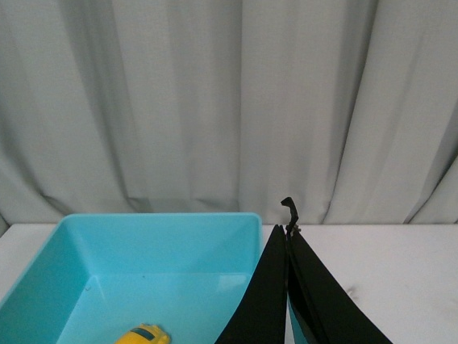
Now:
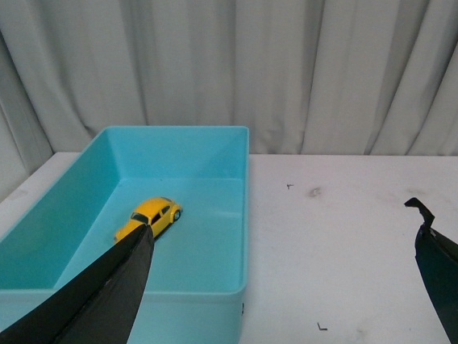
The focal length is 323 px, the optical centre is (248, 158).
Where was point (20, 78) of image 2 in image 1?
out of view
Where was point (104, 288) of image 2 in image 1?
on the gripper
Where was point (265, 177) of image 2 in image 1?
hidden
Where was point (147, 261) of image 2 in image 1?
on the gripper
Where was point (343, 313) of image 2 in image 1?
out of view
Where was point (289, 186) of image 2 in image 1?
hidden
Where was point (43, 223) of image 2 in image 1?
out of view
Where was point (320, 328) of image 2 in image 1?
out of view
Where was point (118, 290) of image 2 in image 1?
on the gripper
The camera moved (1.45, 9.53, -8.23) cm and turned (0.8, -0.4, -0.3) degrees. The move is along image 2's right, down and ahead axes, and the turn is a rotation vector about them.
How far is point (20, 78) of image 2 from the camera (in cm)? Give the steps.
Same point in image 1: out of view, so can't triangulate
Depth by eye ≈ 53.0 cm
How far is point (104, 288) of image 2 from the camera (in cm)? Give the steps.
Same point in image 1: it moves with the camera, so can't triangulate
Depth by eye ≈ 7.3 cm
